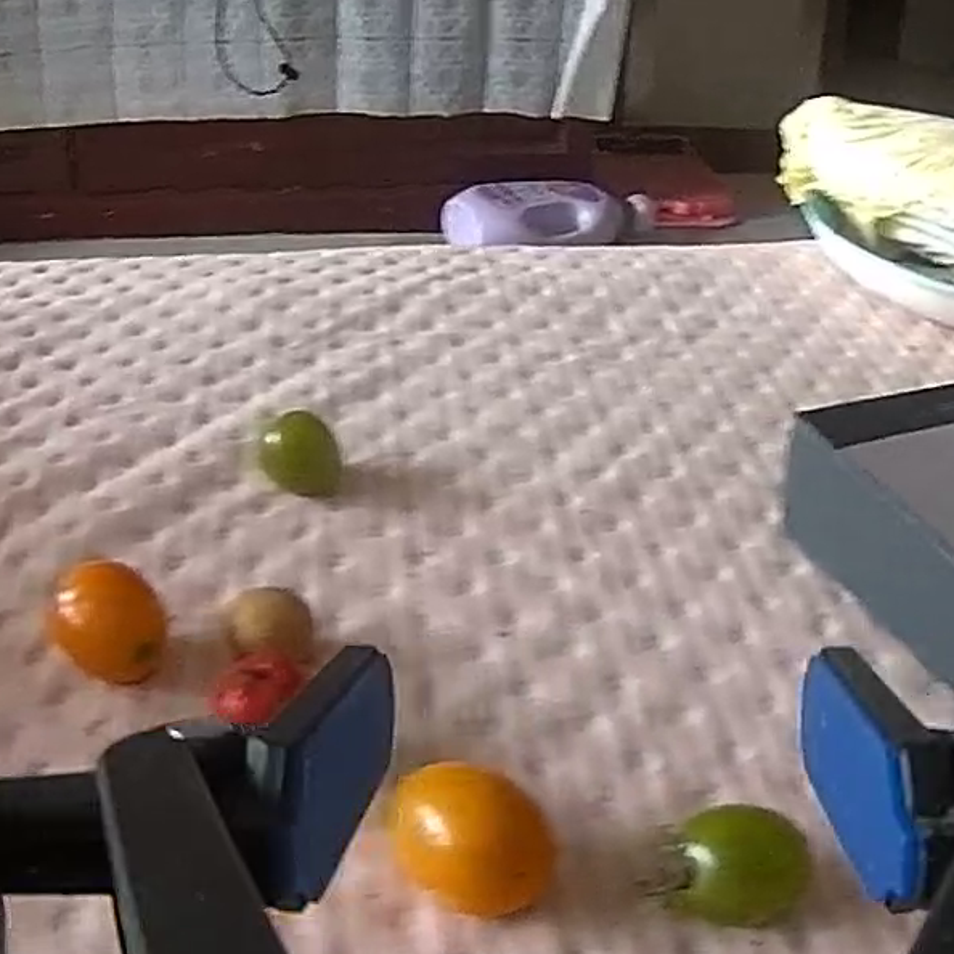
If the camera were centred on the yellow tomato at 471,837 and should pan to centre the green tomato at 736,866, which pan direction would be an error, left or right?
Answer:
left
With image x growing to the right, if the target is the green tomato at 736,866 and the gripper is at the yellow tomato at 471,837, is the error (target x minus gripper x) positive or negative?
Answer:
positive
